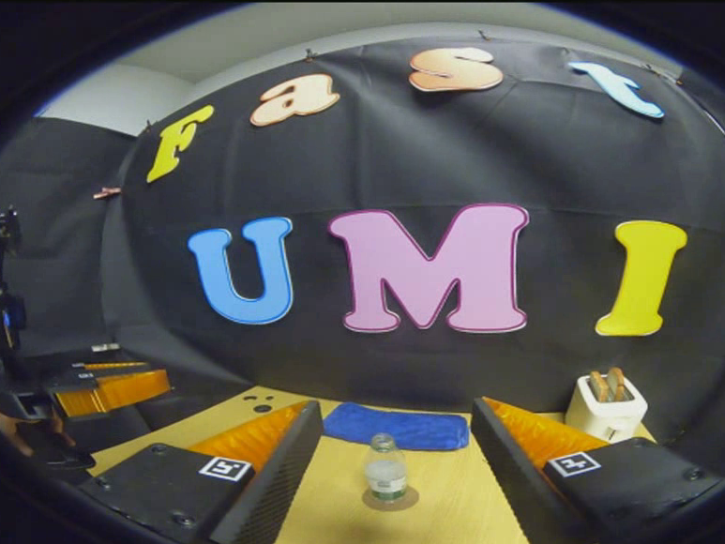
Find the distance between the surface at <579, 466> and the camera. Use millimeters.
Roughly 56 millimeters from the viewpoint.
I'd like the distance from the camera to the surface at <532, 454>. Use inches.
Looks like 3.0 inches.
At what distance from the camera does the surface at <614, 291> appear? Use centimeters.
Roughly 54.3 centimeters.
